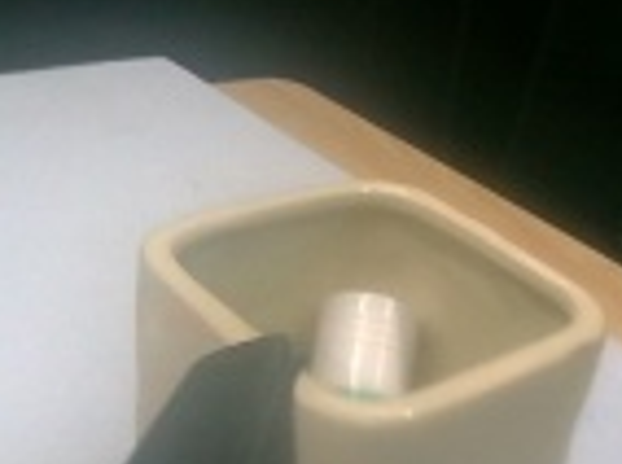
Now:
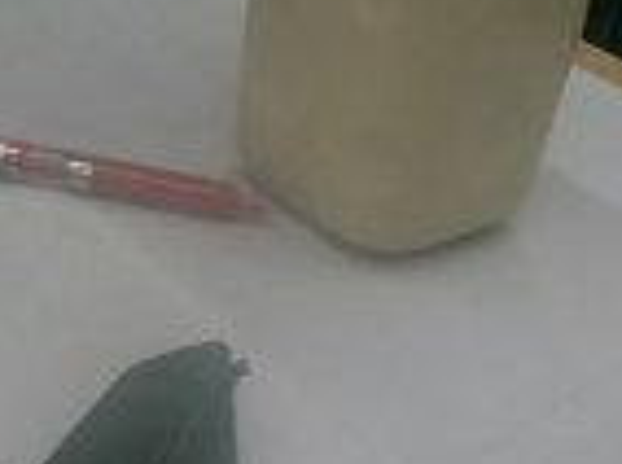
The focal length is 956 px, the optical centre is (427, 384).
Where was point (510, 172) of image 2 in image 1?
out of view
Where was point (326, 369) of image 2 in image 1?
out of view
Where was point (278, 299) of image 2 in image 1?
out of view
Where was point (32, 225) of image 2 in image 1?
out of view
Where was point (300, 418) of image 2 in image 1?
out of view
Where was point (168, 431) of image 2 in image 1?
on the gripper
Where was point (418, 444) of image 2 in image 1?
out of view
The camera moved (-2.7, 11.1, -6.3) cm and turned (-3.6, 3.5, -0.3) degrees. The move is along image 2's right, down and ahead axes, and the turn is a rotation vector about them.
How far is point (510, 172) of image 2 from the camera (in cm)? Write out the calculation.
Match in image 1: out of view, so can't triangulate
Depth by eye: about 29.8 cm
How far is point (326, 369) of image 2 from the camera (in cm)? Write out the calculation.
Match in image 1: out of view, so can't triangulate
Depth by eye: about 24.6 cm
